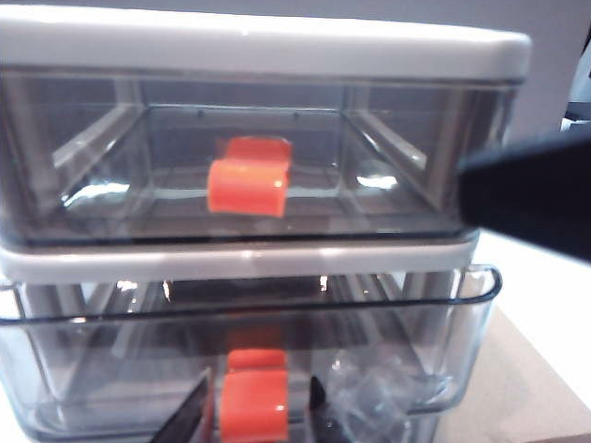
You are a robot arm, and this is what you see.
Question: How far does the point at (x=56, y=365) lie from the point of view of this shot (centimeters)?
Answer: About 10.9 centimeters.

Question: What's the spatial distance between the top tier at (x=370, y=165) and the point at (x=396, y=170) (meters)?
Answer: About 0.007 meters.

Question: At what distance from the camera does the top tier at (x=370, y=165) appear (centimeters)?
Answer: About 10.5 centimeters.

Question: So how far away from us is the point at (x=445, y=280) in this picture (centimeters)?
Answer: About 12.2 centimeters.

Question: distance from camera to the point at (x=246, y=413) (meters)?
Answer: About 0.088 meters.

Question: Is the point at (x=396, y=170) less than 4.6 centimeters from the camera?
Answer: Nope.

